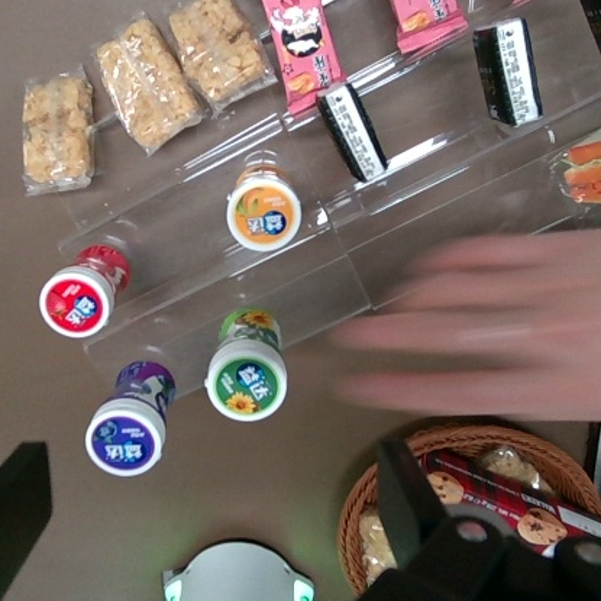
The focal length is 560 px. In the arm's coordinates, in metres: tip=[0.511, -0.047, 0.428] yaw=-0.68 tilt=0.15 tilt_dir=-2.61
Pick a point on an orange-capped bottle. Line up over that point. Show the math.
Orange-capped bottle: pixel (265, 216)
Spot straight below the gripper: (261, 228)
Error right in the picture ≈ 0.003 m
Error up in the picture ≈ 0.009 m
Picture right, in the arm's axes = (cos(yaw), sin(yaw)) = (cos(-0.68), sin(-0.68)) = (0.778, -0.629)
Picture up, in the arm's axes = (-sin(yaw), cos(yaw)) = (0.629, 0.778)
Move = error right × picture right + error up × picture up = 0.003 × (0.778, -0.629) + 0.009 × (0.629, 0.778) = (0.008, 0.005) m
Goal = tip + move = (0.511, -0.047) + (0.008, 0.005) = (0.519, -0.042) m
Length of the move = √(0.008² + 0.005²) = 0.009 m
Lined up to begin with (within 0.02 m)? 0.009 < 0.02, so yes
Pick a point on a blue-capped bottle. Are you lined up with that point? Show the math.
Blue-capped bottle: pixel (128, 433)
Spot straight below the gripper: (261, 228)
Error right in the picture ≈ -0.094 m
Error up in the picture ≈ -0.133 m
Picture right, in the arm's axes = (cos(yaw), sin(yaw)) = (cos(-0.68), sin(-0.68)) = (0.778, -0.629)
Picture up, in the arm's axes = (-sin(yaw), cos(yaw)) = (0.629, 0.778)
Move = error right × picture right + error up × picture up = -0.094 × (0.778, -0.629) + (-0.133) × (0.629, 0.778) = (-0.157, -0.044) m
Goal = tip + move = (0.511, -0.047) + (-0.157, -0.044) = (0.354, -0.091) m
Length of the move = √((-0.157)² + (-0.044)²) = 0.163 m
Lined up (within 0.02 m)? 0.163 ≥ 0.02, so no
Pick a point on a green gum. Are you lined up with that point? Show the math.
Green gum: pixel (248, 375)
Spot straight below the gripper: (261, 228)
Error right in the picture ≈ -0.008 m
Error up in the picture ≈ -0.087 m
Picture right, in the arm's axes = (cos(yaw), sin(yaw)) = (cos(-0.68), sin(-0.68)) = (0.778, -0.629)
Picture up, in the arm's axes = (-sin(yaw), cos(yaw)) = (0.629, 0.778)
Move = error right × picture right + error up × picture up = -0.008 × (0.778, -0.629) + (-0.087) × (0.629, 0.778) = (-0.061, -0.063) m
Goal = tip + move = (0.511, -0.047) + (-0.061, -0.063) = (0.450, -0.110) m
Length of the move = √((-0.061)² + (-0.063)²) = 0.088 m
Lined up (within 0.02 m)? 0.088 ≥ 0.02, so no
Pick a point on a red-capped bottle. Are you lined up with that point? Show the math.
Red-capped bottle: pixel (77, 299)
Spot straight below the gripper: (261, 228)
Error right in the picture ≈ -0.144 m
Error up in the picture ≈ -0.054 m
Picture right, in the arm's axes = (cos(yaw), sin(yaw)) = (cos(-0.68), sin(-0.68)) = (0.778, -0.629)
Picture up, in the arm's axes = (-sin(yaw), cos(yaw)) = (0.629, 0.778)
Move = error right × picture right + error up × picture up = -0.144 × (0.778, -0.629) + (-0.054) × (0.629, 0.778) = (-0.146, 0.049) m
Goal = tip + move = (0.511, -0.047) + (-0.146, 0.049) = (0.365, 0.002) m
Length of the move = √((-0.146)² + 0.049²) = 0.154 m
Lined up (within 0.02 m)? 0.154 ≥ 0.02, so no
